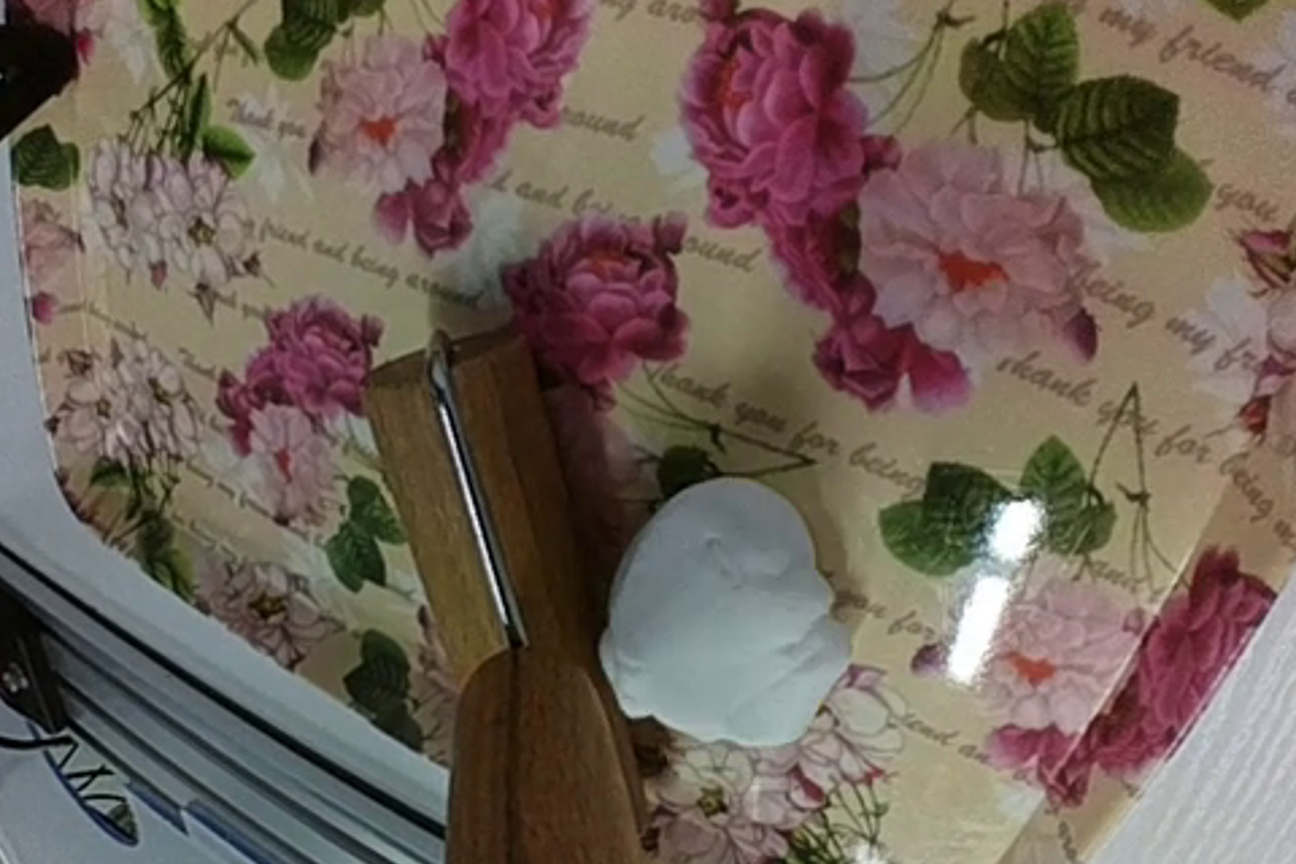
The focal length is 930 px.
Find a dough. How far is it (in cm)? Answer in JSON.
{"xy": [722, 649], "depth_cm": 15.0}
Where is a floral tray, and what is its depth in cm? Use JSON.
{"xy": [1016, 244], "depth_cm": 11.3}
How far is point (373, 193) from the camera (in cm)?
16.3
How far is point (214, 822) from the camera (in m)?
0.330
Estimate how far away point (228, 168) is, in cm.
17.9
